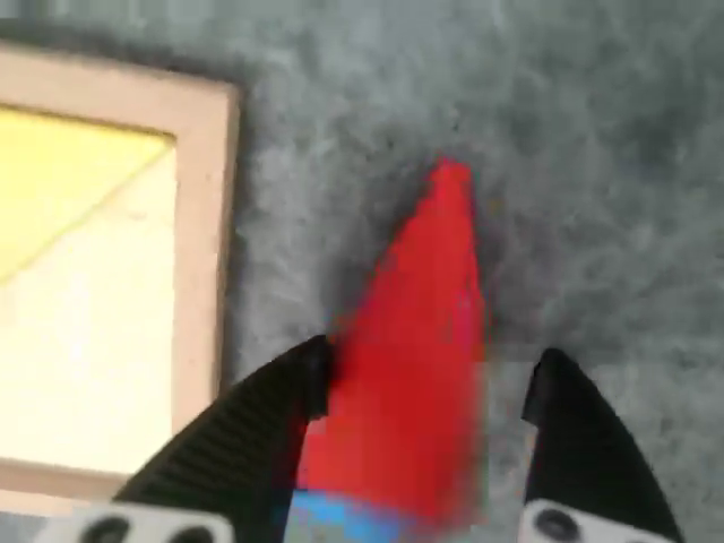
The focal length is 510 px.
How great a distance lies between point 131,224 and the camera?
0.362 ft

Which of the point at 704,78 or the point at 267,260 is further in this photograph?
the point at 267,260

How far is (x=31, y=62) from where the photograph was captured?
0.298 feet

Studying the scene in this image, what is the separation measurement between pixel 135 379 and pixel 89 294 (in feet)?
0.08

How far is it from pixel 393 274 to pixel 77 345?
80 millimetres

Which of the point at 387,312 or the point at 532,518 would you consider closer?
the point at 532,518

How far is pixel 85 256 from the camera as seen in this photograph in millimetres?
115

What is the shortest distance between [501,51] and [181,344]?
0.297 ft

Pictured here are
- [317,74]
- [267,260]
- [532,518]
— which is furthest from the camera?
[267,260]

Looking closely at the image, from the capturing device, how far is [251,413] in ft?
0.32

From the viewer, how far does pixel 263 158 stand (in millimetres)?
105

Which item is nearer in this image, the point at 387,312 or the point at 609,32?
the point at 609,32

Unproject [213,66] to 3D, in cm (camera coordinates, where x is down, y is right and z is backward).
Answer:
(-3.8, -2.7, -9.7)

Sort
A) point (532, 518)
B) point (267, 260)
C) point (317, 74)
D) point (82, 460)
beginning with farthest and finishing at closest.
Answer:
1. point (82, 460)
2. point (267, 260)
3. point (317, 74)
4. point (532, 518)

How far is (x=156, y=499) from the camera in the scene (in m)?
0.08

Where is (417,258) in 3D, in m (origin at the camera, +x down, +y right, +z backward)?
(-0.002, 0.013, -0.105)

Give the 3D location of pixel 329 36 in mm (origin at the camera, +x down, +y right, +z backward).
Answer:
(-41, -5, -93)

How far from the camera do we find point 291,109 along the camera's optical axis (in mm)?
100

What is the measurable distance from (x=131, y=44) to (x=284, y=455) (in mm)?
81

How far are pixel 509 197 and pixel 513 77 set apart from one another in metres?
0.02

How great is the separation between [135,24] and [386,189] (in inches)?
2.21

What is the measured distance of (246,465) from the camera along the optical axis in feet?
0.28

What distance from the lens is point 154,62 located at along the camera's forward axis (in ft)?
0.32
